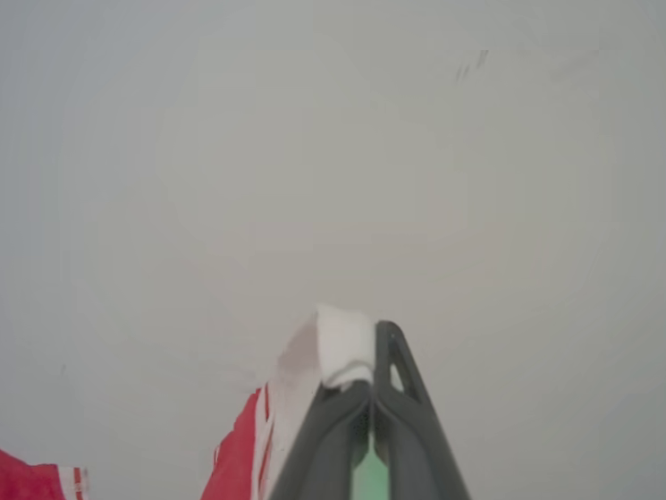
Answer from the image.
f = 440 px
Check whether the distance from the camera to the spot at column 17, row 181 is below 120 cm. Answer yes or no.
yes

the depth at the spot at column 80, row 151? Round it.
That's 48 cm.

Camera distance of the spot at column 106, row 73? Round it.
About 47 cm from the camera.

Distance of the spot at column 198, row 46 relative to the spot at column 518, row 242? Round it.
I get 36 cm.

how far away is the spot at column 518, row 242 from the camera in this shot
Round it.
Depth: 39 cm.

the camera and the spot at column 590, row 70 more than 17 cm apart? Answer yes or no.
yes

